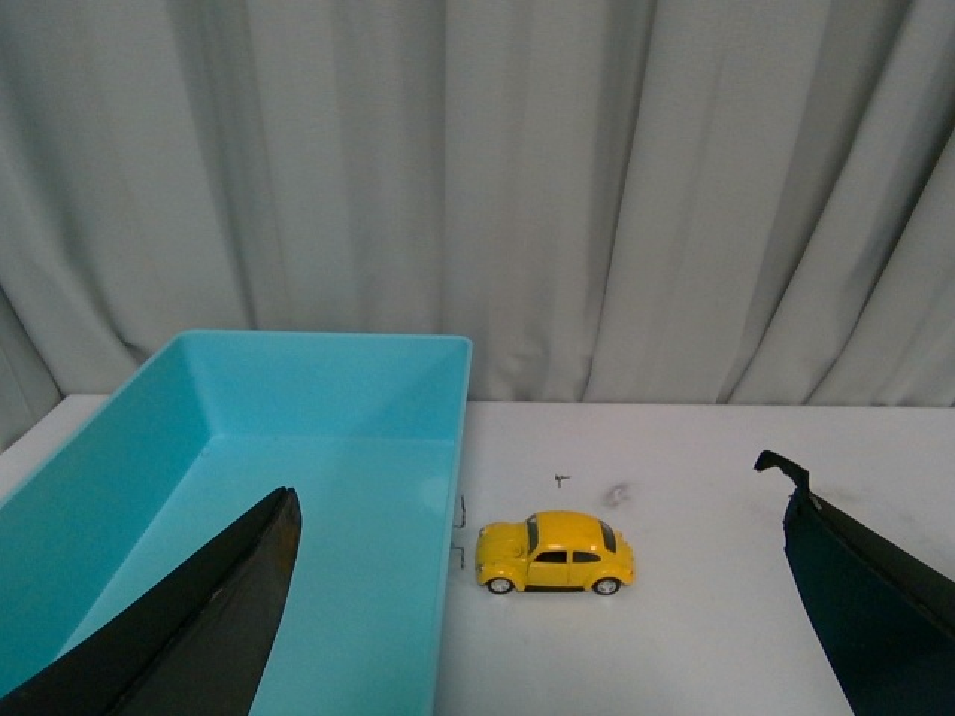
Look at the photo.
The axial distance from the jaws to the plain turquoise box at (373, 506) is 25.9 centimeters.
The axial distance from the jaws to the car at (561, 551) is 18.8 centimeters.
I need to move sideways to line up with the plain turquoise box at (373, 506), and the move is 8.6 centimeters left.
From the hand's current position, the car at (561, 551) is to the right.
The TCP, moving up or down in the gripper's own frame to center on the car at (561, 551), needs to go 21.7 centimeters down.
